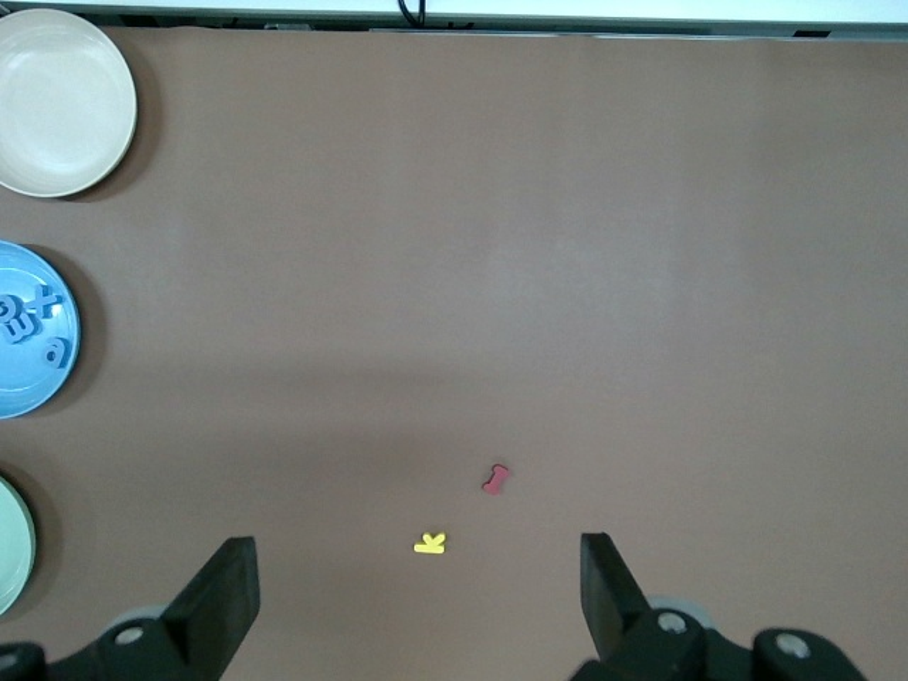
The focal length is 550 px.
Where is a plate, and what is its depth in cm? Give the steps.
Pixel: (39, 315)
Edge pixels: (39, 257), (39, 405)
Apparent size = 405 - 257 = 148 px
Physical size ≈ 16.1 cm
Depth = focal length · physical size / apparent size = 550 · 16.1 / 148 = 59.8 cm
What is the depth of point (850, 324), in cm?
57.8
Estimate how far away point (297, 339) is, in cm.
60.4
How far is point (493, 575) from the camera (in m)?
0.607
